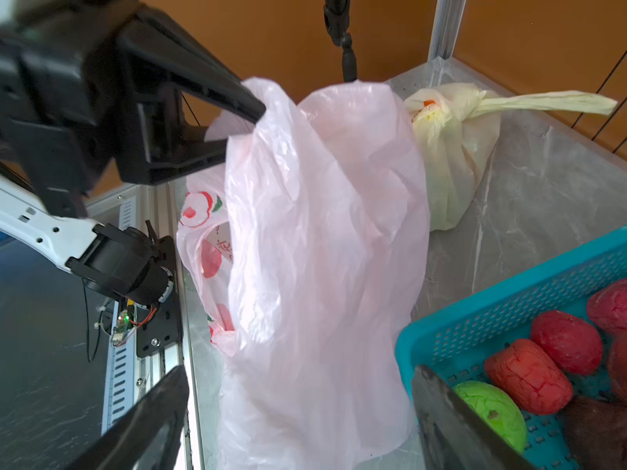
From the viewpoint of this photo, the spot at pixel (71, 33) is 3.6 inches away.
The camera sees the spot at pixel (15, 344) at a depth of 17.6 inches.
Of the spot at pixel (356, 133) and the spot at pixel (147, 31), the one nearer the lens is the spot at pixel (147, 31).
Along the camera's viewing axis, the spot at pixel (182, 395) is 3.6 inches out.
Measured from the camera, the spot at pixel (46, 37) is 3.4 inches away.
From the spot at pixel (423, 218) to the spot at pixel (147, 31) it is 7.6 inches.
